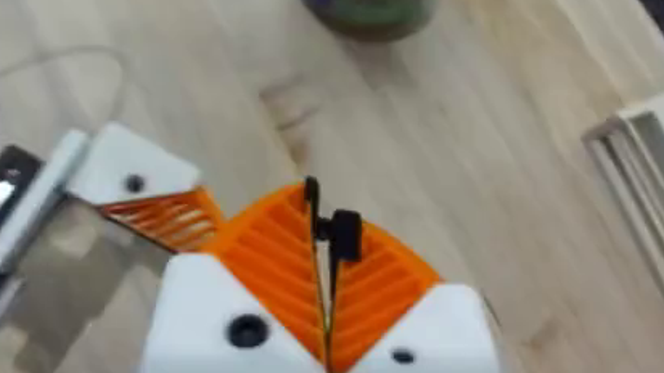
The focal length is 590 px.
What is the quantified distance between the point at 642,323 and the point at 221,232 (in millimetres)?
460

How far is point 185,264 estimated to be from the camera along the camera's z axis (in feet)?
0.517

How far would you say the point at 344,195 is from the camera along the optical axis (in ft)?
1.610

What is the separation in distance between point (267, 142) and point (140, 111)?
10.7 cm

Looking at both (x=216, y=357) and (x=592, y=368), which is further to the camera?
(x=592, y=368)

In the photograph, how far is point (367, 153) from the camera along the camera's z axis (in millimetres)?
506

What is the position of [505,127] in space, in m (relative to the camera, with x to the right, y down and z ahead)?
(0.157, -0.053, 0.538)

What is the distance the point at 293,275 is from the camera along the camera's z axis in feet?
0.544

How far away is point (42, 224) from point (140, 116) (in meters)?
0.223

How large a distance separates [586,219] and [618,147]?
7.5cm

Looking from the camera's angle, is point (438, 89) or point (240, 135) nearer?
point (240, 135)

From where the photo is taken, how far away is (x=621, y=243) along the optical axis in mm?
526

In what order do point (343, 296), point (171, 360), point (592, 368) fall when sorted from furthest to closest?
point (592, 368)
point (343, 296)
point (171, 360)

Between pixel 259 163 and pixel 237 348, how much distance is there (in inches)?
14.08

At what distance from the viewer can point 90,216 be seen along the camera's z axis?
0.449 meters

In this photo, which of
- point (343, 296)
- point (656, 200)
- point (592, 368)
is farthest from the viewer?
point (656, 200)

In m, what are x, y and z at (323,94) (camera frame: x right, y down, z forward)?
(-0.007, -0.081, 0.514)

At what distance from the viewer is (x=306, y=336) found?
0.145 metres

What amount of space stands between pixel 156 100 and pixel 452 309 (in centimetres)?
38.4

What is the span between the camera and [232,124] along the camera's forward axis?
0.491 metres

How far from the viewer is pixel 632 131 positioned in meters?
0.509

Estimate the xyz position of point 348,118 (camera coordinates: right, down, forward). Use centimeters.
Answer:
(1.4, -6.0, 51.2)

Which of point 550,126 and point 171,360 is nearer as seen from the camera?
point 171,360
